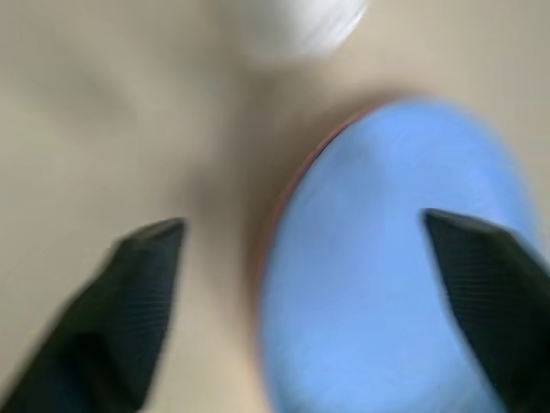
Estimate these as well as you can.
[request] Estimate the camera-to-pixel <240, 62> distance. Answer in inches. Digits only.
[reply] 5.9
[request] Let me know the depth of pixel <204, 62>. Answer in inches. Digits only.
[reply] 5.7
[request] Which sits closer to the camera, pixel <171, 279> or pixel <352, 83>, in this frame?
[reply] pixel <171, 279>
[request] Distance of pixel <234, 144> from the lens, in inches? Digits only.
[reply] 5.8
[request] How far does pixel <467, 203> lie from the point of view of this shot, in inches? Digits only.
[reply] 8.0
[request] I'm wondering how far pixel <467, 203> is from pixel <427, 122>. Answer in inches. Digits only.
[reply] 2.4
